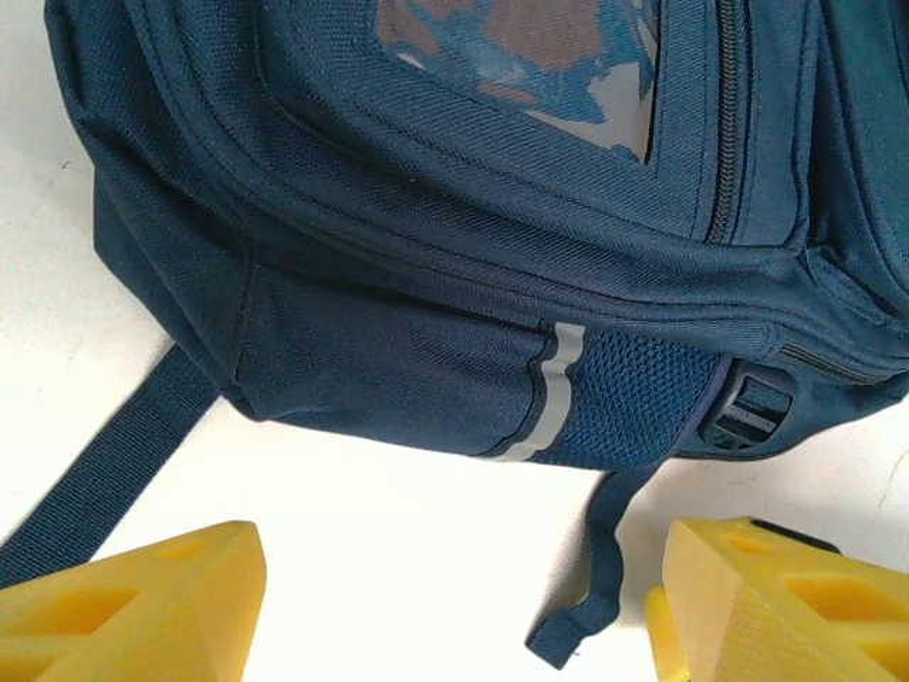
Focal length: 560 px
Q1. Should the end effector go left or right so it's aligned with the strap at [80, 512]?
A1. left

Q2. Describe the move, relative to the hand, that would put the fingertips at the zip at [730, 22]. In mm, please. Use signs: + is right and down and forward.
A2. +84, -87, +131

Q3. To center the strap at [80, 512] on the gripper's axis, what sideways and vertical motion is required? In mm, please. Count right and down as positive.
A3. -129, +61

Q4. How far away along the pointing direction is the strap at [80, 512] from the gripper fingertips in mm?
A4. 73

